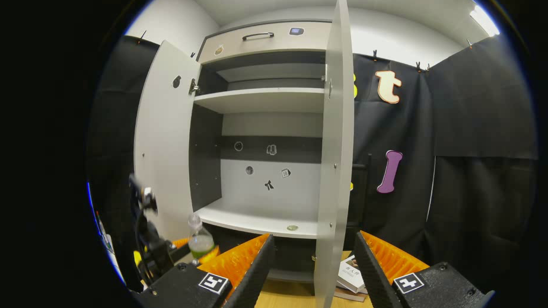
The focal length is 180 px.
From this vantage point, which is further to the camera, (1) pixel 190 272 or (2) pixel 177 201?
(2) pixel 177 201

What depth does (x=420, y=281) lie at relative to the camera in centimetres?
3.9

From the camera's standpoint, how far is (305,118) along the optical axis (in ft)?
2.459

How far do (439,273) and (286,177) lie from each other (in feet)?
2.430

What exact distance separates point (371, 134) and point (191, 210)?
3.201 feet

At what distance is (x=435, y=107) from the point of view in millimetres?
733

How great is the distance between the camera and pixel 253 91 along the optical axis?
49.8cm

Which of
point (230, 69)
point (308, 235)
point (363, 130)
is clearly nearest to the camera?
point (308, 235)

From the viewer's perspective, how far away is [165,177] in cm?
47.0

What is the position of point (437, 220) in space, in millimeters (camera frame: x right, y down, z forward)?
(968, 435, 655)

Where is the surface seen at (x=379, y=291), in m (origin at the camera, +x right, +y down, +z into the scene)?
(0.052, 0.084, 0.054)

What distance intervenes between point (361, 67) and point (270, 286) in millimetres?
1393

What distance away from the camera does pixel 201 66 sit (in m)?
0.564

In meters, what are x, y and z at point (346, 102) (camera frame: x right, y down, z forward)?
(0.086, -0.076, 0.204)

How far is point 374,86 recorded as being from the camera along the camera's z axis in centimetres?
87.5

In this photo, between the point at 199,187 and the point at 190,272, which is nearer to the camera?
the point at 190,272

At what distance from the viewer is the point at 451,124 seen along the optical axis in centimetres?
61.2

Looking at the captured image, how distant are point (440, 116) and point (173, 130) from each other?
134.1 cm

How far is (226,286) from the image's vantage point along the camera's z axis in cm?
6.2

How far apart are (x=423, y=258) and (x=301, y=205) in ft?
3.253

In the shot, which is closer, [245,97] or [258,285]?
[258,285]

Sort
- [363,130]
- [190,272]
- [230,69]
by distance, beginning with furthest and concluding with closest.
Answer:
[363,130], [230,69], [190,272]

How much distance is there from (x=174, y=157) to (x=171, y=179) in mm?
80
